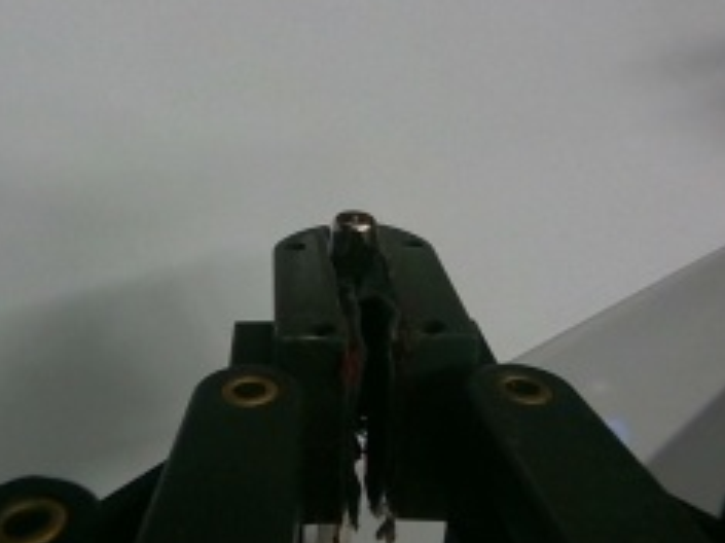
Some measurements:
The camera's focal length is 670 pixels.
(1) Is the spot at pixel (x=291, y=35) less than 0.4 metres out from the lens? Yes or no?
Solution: yes
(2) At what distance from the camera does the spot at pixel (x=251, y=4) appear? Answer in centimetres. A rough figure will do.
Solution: 20 centimetres
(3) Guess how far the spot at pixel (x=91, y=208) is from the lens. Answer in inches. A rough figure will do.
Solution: 6 inches
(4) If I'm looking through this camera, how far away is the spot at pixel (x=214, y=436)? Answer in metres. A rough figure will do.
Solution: 0.06 metres
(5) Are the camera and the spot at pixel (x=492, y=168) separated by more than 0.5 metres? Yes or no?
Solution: no
